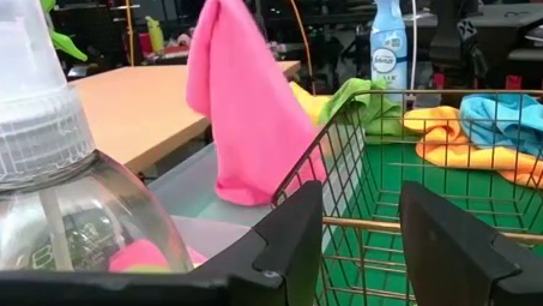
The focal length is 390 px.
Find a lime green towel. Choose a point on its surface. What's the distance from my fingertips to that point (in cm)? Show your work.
Where the fingertips would meet: pixel (352, 202), depth ≈ 11.0 cm
Lime green towel: pixel (378, 112), depth ≈ 61.0 cm
Forward = object depth - fingertip depth = 61.0 - 11.0 = 50.0 cm
Right of the fingertips ≈ 8.7 cm
Down from the fingertips ≈ -5.4 cm
Straight-line distance = √(forward² + right² + down²) = √(50.0² + 8.7² + (-5.4)²) = 51.0 cm
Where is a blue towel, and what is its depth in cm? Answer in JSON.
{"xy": [508, 120], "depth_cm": 51.0}
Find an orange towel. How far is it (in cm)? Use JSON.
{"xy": [447, 150], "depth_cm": 55.6}
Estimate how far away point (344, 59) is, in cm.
354.2
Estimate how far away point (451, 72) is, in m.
0.705
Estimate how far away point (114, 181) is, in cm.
12.8
